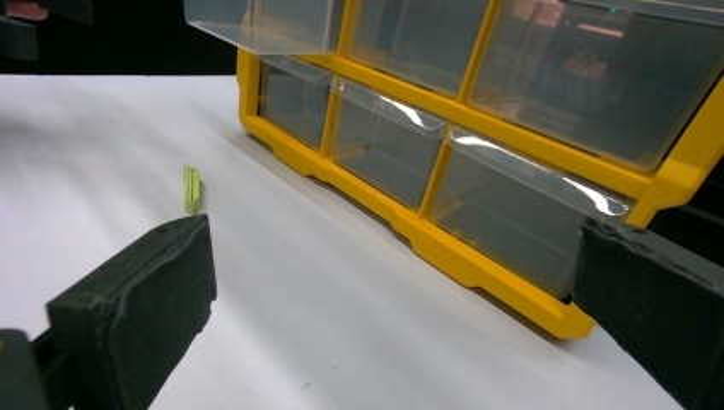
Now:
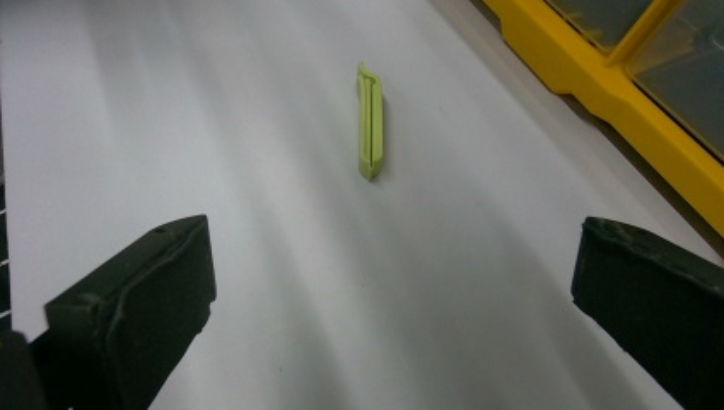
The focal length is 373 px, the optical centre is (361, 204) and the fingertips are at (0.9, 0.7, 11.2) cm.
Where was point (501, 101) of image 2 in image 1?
[274, 181]
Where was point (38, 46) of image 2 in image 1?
out of view
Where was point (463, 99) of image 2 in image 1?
[251, 181]
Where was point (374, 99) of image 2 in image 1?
[194, 176]
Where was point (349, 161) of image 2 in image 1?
[178, 207]
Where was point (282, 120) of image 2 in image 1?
[133, 192]
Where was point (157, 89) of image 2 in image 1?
[39, 182]
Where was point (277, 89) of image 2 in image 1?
[129, 180]
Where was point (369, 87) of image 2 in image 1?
[191, 173]
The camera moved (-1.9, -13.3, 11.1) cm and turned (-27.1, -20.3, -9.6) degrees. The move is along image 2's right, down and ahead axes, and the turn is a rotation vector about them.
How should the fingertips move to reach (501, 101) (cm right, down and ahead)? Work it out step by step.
Same point in image 1: (274, 181)
Lens distortion: small
Corrected for the turn = (274, 181) rotated by (27.1, 20.3, 9.6) degrees = (429, -21)
Shift in y = -21 − 101 = -122 px
Pixels from centre = -21 − 204 = -225 px
Depth = (focal length × move down − pixels from centre × move ahead) / shift = (373 × (-13.3) − (-225) × 11.1) / (-122) = (-4960.9 − (-2497.5)) / (-122) = -2463.4 / (-122) = 20.2 cm
Right of the camera = (x − centre x) × depth / focal length = (501 − 361) × 20.2 / 373 = 7.6 cm
Down from the camera = (y − centre y) × depth / focal length = (101 − 204) × 20.2 / 373 = -5.6 cm
From the fingertips = (right, down, depth) − fingertips = (7.6, -5.6, 20.2) − (0.9, 0.7, 11.2) = (6.7, -6.3, 9.0) cm
Between the fingers? no
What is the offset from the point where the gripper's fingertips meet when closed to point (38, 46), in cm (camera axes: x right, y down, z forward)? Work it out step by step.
Same point in image 1: out of view, so can't triangulate
Estimated depth ≈ 19.8 cm
Right of the camera ≈ -17.3 cm
Down from the camera ≈ -8.5 cm
From the fingertips = (right, down, depth) − fingertips = (-17.3, -8.5, 19.8) − (0.9, 0.7, 11.2) = (-18.2, -9.2, 8.6) cm
Between the fingers? no
